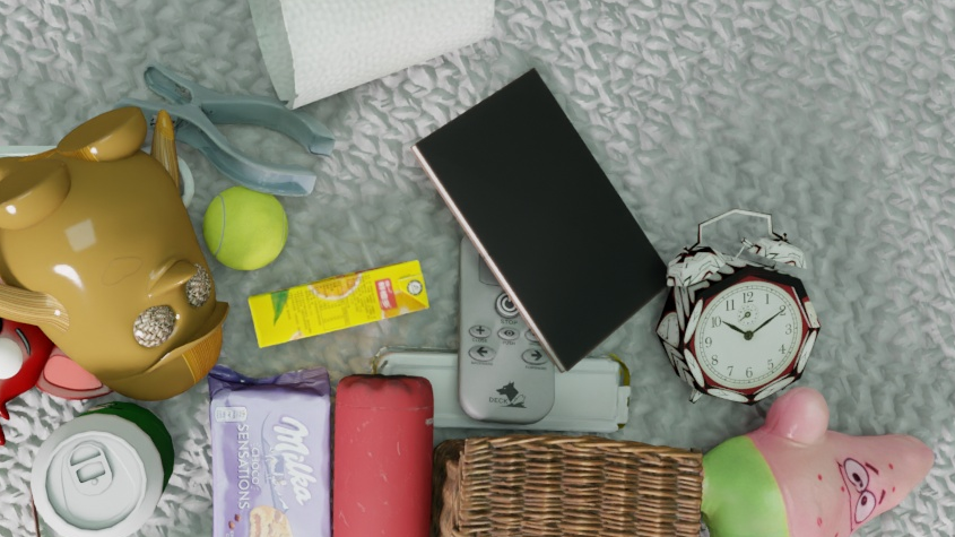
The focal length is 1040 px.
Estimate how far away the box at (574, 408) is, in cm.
83.0
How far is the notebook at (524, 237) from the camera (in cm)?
82.1
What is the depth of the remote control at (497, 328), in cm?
81.3
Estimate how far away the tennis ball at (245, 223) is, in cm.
79.8
